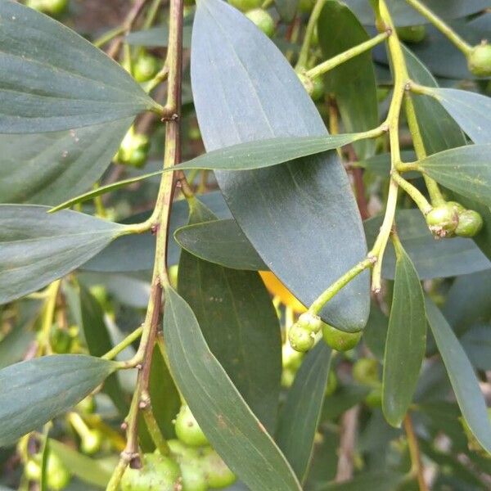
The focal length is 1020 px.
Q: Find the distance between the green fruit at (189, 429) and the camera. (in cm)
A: About 25.1 cm.
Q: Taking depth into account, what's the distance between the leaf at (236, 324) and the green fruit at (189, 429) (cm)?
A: Best guess: 2.8 cm.
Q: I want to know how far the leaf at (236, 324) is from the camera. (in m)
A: It's roughly 0.258 m from the lens.
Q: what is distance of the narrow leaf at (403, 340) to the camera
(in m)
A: About 0.231 m.
